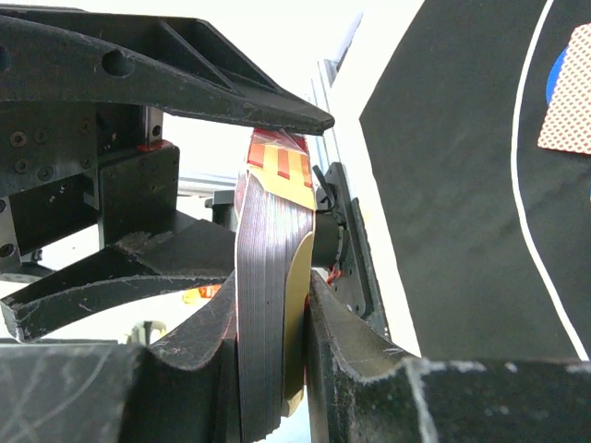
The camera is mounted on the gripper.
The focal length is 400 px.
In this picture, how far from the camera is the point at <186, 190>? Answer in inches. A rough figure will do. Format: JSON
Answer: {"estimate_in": 31}
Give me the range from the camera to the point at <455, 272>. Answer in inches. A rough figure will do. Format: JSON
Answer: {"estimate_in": 12}
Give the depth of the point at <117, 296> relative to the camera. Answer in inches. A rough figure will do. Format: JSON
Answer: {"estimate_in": 7}
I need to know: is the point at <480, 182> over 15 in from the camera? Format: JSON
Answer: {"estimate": false}
